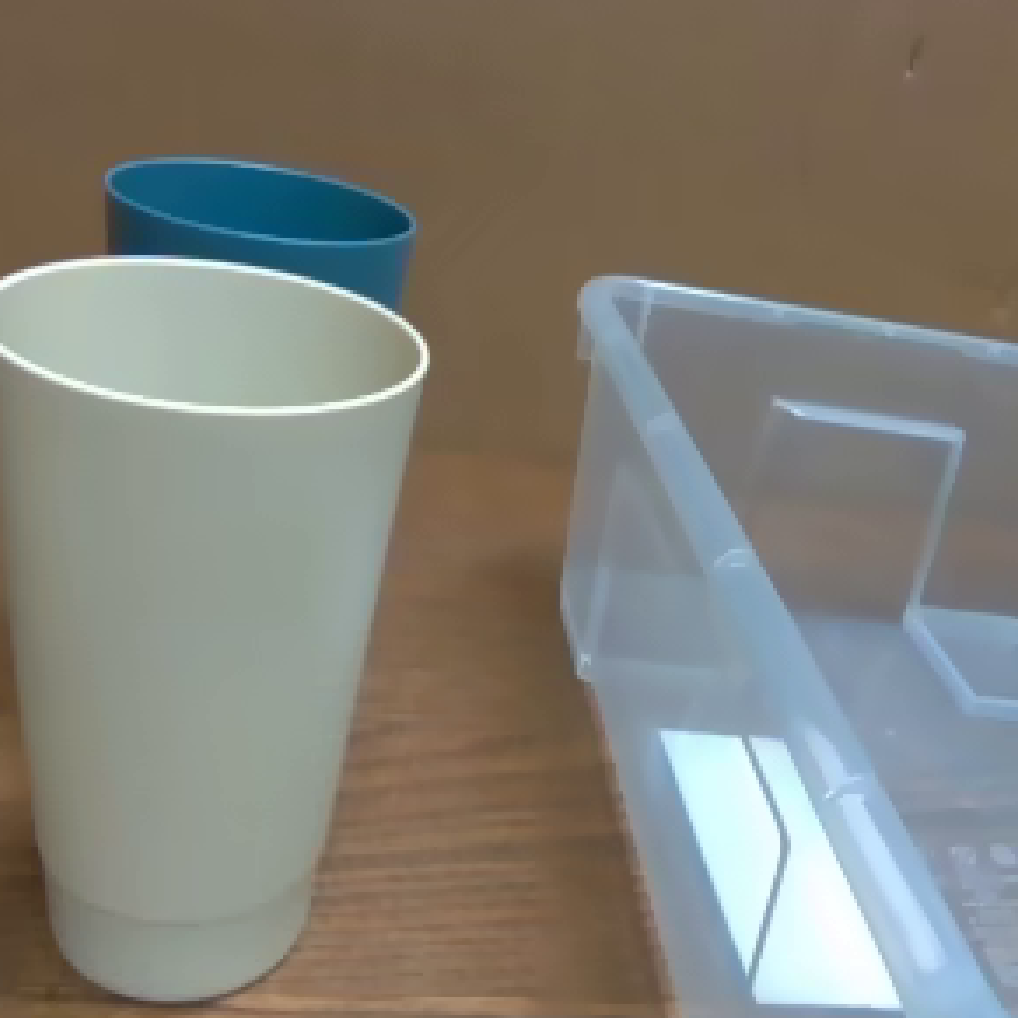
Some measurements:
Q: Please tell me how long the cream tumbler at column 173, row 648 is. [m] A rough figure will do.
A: 0.18 meters
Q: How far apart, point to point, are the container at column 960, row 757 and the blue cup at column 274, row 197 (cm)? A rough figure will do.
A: 33 centimeters
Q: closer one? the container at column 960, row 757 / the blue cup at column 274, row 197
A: the blue cup
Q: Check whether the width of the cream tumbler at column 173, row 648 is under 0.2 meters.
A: yes
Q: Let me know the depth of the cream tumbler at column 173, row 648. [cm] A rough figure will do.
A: 22 centimeters
